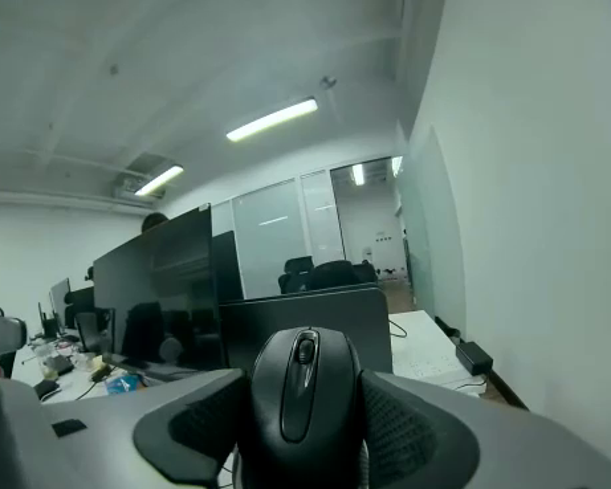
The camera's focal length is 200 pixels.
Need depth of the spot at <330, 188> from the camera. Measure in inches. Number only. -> 133.8
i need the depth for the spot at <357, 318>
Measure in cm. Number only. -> 38.8
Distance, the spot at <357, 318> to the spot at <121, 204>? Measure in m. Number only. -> 5.744
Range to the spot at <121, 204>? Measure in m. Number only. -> 3.797
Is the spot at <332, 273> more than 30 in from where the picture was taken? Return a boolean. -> True
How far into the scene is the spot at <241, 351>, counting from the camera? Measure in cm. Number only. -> 43.8
